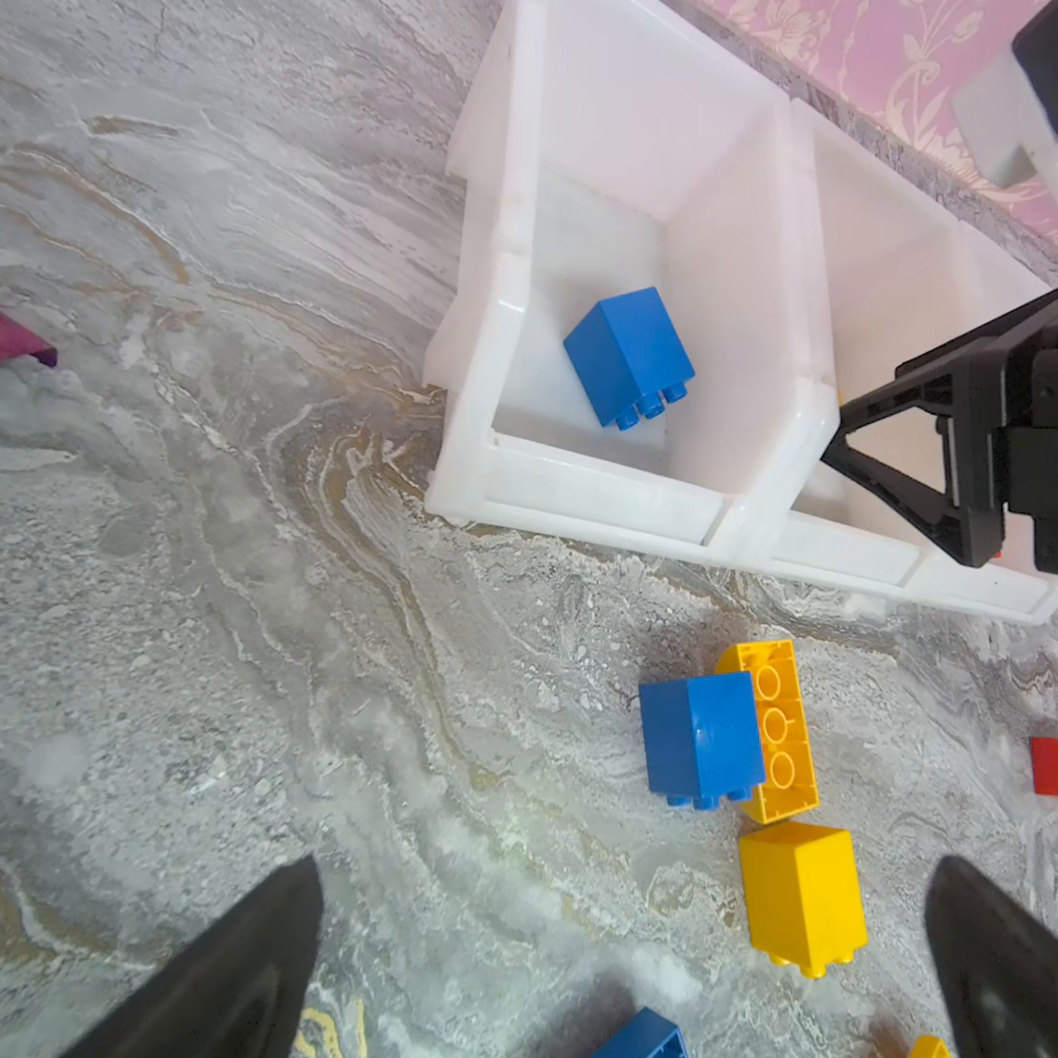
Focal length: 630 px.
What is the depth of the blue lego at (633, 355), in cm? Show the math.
Physical span ≈ 4.2 cm
Opposite edges: (581, 380), (677, 336)
Span in pixels = √((677 - 581)² + (380 - 336)²) = 106 px
Distance = focal length × physical span / span in pixels = 630 × 4.2 / 106 = 25.0 cm
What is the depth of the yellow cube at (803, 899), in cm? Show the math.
Physical span ≈ 4.3 cm
Opposite edges: (748, 909), (858, 890)
Span in pixels = √((858 - 748)² + (909 - 890)²) = 112 px
Distance = focal length × physical span / span in pixels = 630 × 4.3 / 112 = 24.2 cm
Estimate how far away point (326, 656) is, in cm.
19.2
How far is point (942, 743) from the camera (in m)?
0.345
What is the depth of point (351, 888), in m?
0.182
